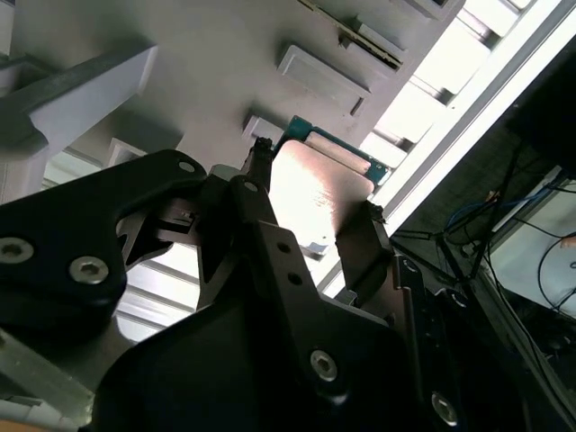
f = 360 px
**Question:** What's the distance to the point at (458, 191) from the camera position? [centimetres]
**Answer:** About 124.9 centimetres.

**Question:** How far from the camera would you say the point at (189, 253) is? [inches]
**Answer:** Its depth is about 12.2 inches.

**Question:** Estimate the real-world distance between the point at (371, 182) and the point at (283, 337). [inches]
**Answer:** Roughly 3.6 inches.

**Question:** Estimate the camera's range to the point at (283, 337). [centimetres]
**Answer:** Maybe 6.5 centimetres.

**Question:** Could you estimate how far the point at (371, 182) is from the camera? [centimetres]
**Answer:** About 14.2 centimetres from the camera.

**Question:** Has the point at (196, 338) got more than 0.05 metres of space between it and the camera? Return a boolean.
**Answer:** true

